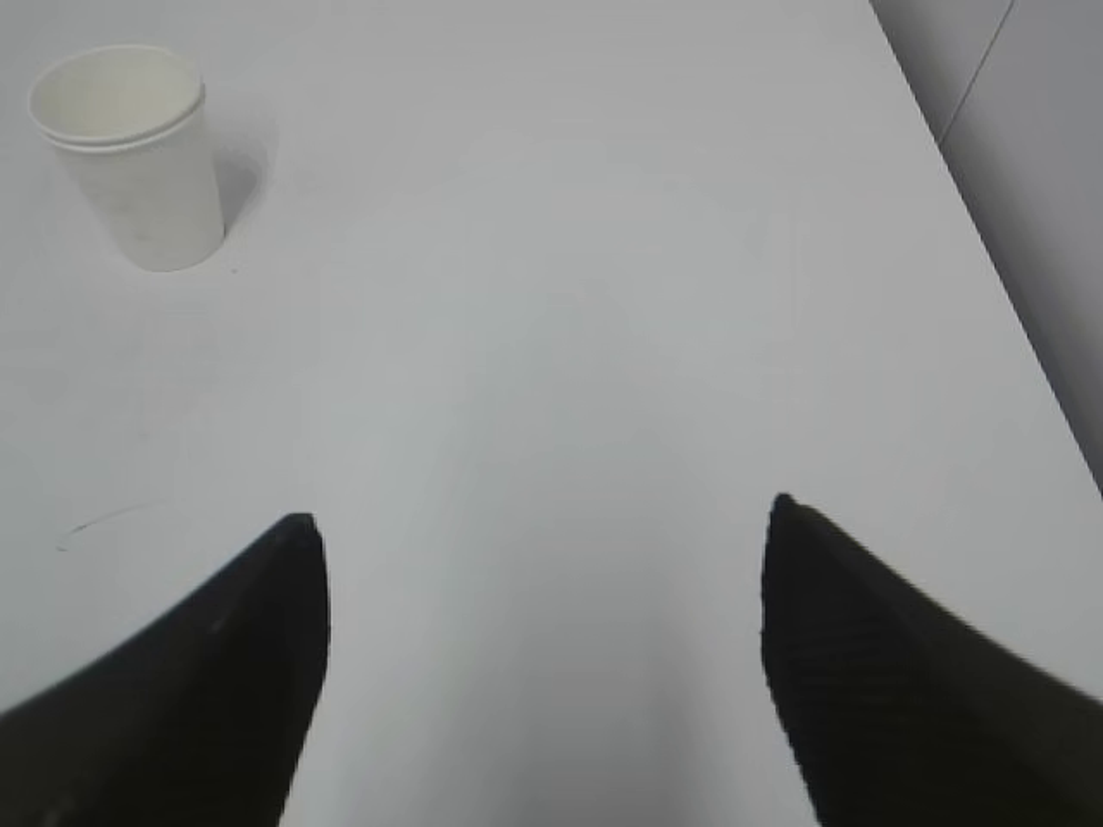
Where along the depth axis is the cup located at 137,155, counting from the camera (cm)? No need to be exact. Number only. 37
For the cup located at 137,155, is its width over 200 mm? No.
